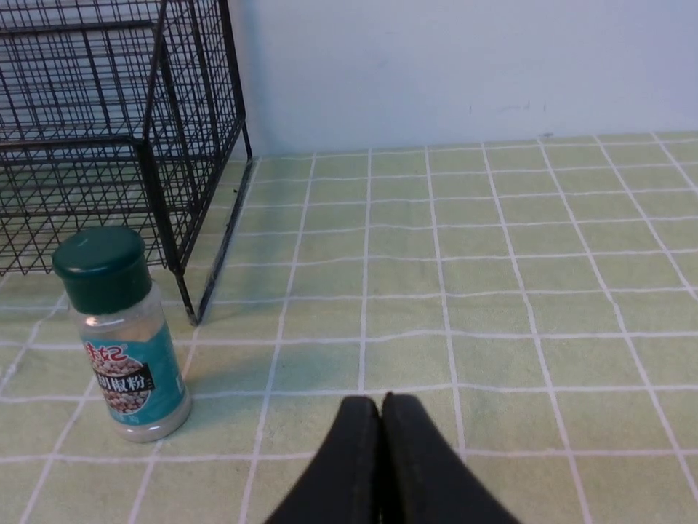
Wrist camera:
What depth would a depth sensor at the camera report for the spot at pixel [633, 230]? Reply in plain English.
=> 454 mm or so.
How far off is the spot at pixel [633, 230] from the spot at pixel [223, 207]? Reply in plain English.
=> My estimate is 303 mm.
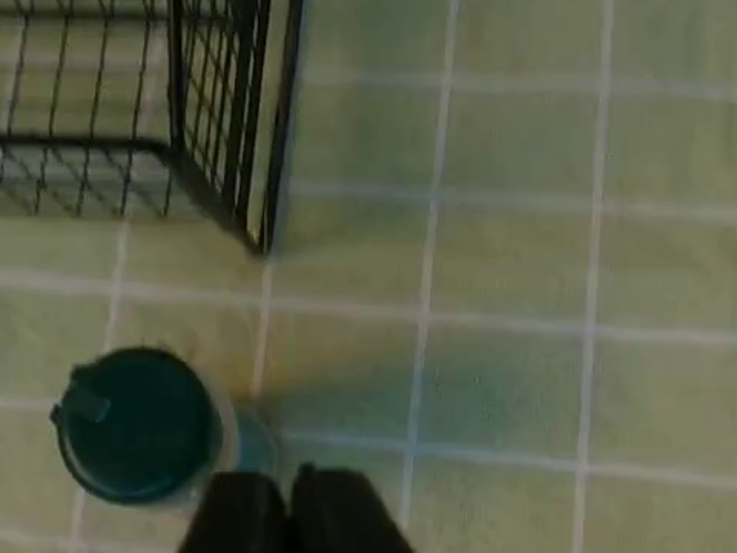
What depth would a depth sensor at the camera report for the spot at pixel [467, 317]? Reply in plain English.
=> 424 mm or so.
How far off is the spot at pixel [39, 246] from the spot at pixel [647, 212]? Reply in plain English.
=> My estimate is 190 mm.
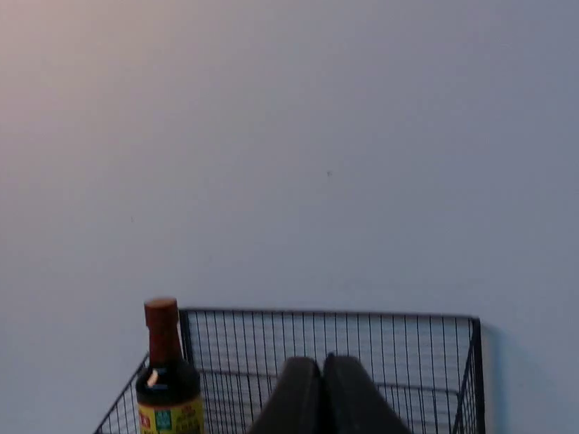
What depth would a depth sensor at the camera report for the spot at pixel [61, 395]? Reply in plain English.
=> 889 mm or so.
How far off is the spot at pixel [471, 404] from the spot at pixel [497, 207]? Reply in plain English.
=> My estimate is 206 mm.
